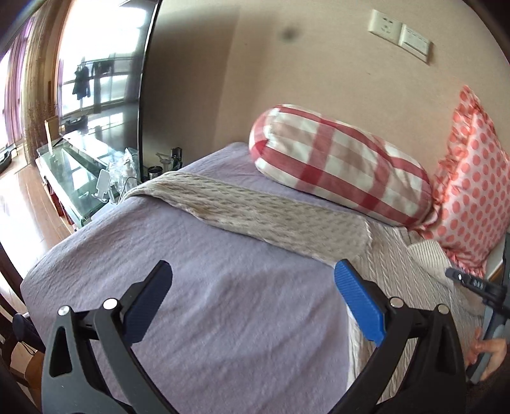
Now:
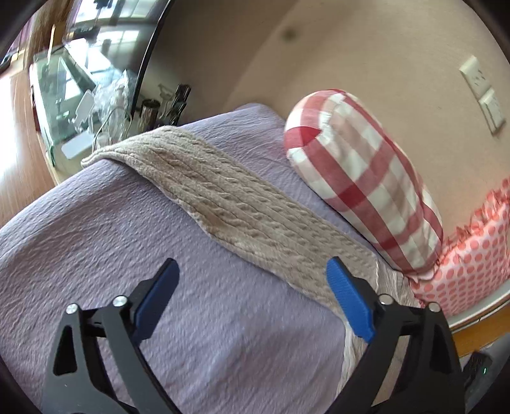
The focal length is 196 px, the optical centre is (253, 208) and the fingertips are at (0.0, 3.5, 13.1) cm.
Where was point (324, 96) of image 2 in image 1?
[265, 115]
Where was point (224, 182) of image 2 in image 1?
[208, 192]
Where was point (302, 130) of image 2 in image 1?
[257, 145]
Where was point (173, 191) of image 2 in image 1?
[175, 200]
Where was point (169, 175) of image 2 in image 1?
[171, 194]
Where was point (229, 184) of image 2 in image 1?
[212, 192]
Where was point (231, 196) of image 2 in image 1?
[214, 198]
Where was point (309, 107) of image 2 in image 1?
[257, 128]
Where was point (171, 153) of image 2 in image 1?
[171, 183]
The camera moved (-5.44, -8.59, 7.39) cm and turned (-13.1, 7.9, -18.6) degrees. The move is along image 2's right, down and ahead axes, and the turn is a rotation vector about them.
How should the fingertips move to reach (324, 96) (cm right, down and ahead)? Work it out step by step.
Match in image 1: (265, 115)
Lens distortion: too large to triangulate
Estimated depth ≈ 24.9 cm
Right of the camera ≈ 10.8 cm
Down from the camera ≈ -17.0 cm
Offset = (right, down, depth) − fingertips = (10.8, -17.0, 24.9) − (0.0, 3.5, 13.1) = (10.8, -20.5, 11.8) cm
Is that point where the fingertips would close? no
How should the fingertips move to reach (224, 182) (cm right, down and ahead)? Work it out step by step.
Match in image 1: (208, 192)
Lens distortion: small
Without the rotation = (208, 192) rotated by (13.1, -7.9, 18.6) degrees = (191, 124)
Shift in y = 124 − 182 = -58 px
Pixels from centre = 124 − 208 = -84 px
Depth = (focal length × move down − pixels from centre × move ahead) / shift = (196 × (-8.59) − (-84) × 7.39) / (-58) = (-1683.64 − (-620.76)) / (-58) = -1062.88 / (-58) = 18.3 cm
Right of the camera = (x − centre x) × depth / focal length = (224 − 253) × 18.3 / 196 = -2.7 cm
Down from the camera = (y − centre y) × depth / focal length = (182 − 208) × 18.3 / 196 = -2.4 cm
Offset = (right, down, depth) − fingertips = (-2.7, -2.4, 18.3) − (0.0, 3.5, 13.1) = (-2.7, -5.9, 5.2) cm
Is that point where the fingertips would close? no
